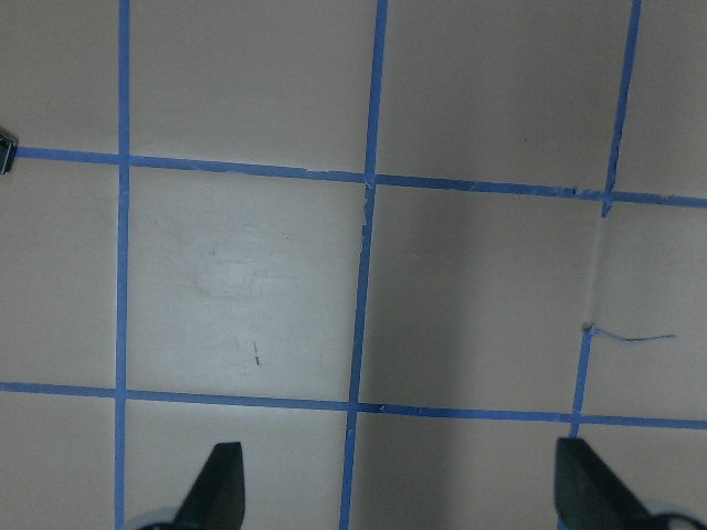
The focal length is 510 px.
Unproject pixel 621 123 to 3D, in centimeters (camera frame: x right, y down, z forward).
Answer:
(26.2, -14.1, 50.8)

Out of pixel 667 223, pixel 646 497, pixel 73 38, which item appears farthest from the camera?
pixel 646 497

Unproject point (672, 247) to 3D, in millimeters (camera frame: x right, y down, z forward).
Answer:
(326, -17, 530)

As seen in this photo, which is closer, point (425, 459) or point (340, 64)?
point (340, 64)

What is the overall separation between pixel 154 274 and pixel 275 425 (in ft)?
0.662

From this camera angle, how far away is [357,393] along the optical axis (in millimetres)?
540

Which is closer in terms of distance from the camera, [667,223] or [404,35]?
[404,35]

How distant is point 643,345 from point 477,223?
0.225 meters

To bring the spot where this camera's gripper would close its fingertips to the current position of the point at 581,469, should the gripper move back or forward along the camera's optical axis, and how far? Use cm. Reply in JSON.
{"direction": "back", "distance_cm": 3.2}

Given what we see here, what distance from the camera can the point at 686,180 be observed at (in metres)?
0.520

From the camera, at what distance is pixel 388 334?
0.532 m

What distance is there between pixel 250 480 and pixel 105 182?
0.344 m

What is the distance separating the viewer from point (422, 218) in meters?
0.515

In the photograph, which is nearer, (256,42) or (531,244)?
(256,42)

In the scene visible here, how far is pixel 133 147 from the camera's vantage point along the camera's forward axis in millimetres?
495

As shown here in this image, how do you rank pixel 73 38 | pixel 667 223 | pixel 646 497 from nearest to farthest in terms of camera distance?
pixel 73 38
pixel 667 223
pixel 646 497

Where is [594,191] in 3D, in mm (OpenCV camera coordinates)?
(240, -74, 518)

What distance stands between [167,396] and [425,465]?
0.936ft

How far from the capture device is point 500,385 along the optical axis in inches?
21.47

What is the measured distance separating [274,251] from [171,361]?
0.158 meters

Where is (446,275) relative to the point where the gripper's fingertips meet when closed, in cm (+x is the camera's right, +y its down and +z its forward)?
(7.9, -4.7, 36.5)

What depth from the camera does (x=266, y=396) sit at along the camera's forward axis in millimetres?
537

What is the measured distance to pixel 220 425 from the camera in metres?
0.540

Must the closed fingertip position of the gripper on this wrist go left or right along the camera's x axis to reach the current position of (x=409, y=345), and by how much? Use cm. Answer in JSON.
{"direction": "right", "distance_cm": 4.1}

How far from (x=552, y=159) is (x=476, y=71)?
116mm

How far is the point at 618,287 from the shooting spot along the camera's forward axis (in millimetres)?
534

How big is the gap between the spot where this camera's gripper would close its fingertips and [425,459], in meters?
0.428
